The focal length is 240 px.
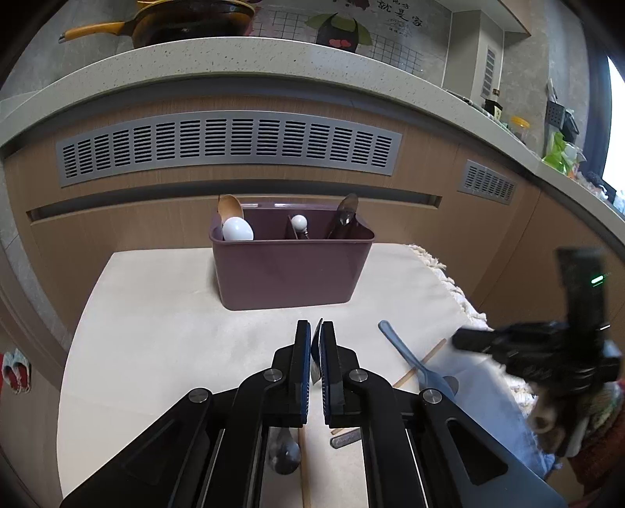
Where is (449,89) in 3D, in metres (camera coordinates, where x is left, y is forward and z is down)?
(-0.607, 0.734, -0.777)

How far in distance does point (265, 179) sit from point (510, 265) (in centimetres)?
80.2

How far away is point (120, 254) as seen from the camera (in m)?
0.319

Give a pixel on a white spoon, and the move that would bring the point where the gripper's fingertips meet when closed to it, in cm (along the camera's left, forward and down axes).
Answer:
[237,228], offset (8.7, 13.5, -7.5)

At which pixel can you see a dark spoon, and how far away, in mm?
[344, 217], 312 mm

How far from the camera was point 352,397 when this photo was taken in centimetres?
6.9

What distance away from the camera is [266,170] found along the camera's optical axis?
333mm

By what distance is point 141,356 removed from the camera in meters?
0.202

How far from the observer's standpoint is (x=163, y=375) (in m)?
0.195

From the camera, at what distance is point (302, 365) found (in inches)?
3.22

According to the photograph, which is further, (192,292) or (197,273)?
(197,273)

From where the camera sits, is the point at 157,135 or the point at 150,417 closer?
the point at 150,417

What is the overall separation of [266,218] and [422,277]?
286 mm

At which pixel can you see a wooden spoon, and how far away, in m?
(229, 207), 0.270 m

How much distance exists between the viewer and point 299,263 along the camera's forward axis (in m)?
0.264

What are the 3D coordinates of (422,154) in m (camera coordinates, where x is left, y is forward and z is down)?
(-0.202, 0.379, -0.202)

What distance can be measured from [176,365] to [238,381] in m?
0.072

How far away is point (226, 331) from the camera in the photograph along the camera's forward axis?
10.22 inches

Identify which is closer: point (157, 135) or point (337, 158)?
point (157, 135)

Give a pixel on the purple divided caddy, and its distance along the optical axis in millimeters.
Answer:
(291,269), 267 millimeters

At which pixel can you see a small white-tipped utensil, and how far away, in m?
(299, 224), 0.297 m

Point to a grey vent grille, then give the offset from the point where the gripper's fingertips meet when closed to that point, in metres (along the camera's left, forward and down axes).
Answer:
[227,146], offset (0.120, 0.162, -0.198)

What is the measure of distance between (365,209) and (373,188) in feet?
0.133
